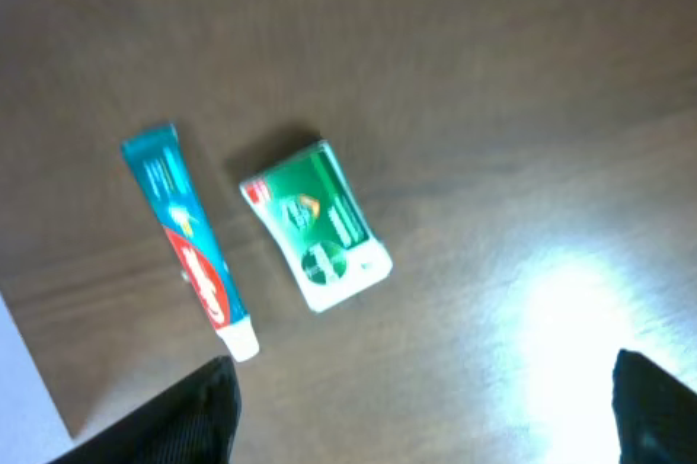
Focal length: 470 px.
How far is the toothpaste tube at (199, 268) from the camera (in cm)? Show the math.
Physical size ≈ 14.7 cm
Opposite edges: (145, 133), (236, 360)
Size in pixels = √((236 - 145)² + (360 - 133)²) = 245 px
Distance from the camera = focal length × physical size / size in pixels = 470 × 14.7 / 245 = 28.2 cm
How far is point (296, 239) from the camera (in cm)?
27.1
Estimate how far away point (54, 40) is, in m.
0.260
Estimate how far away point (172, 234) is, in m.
0.273
